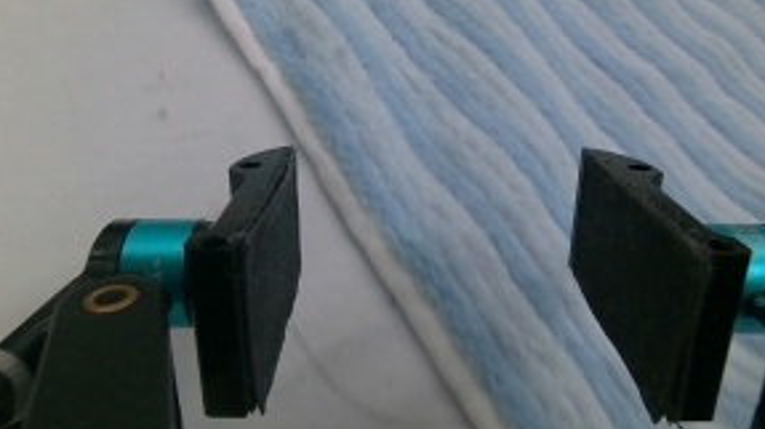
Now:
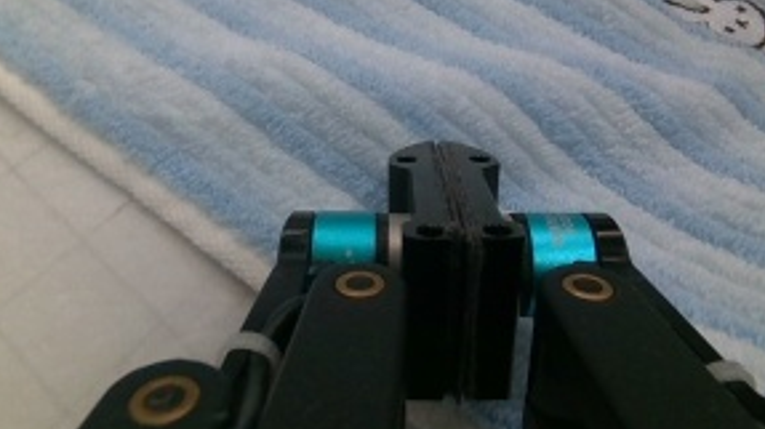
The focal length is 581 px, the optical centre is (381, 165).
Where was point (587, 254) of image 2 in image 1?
on the gripper
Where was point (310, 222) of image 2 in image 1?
on the gripper
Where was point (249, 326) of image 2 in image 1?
on the gripper
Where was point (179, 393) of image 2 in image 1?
on the gripper
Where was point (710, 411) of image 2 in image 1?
on the gripper
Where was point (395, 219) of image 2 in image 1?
on the gripper
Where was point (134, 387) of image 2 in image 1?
on the gripper
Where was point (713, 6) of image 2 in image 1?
out of view
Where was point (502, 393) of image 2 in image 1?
on the gripper
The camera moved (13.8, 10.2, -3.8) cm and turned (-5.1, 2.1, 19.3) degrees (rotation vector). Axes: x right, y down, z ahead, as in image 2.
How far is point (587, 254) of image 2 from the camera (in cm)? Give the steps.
In image 1: it moves with the camera, so can't triangulate
Depth ≈ 8.0 cm
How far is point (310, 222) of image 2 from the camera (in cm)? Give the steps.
In image 1: it moves with the camera, so can't triangulate
Depth ≈ 8.4 cm
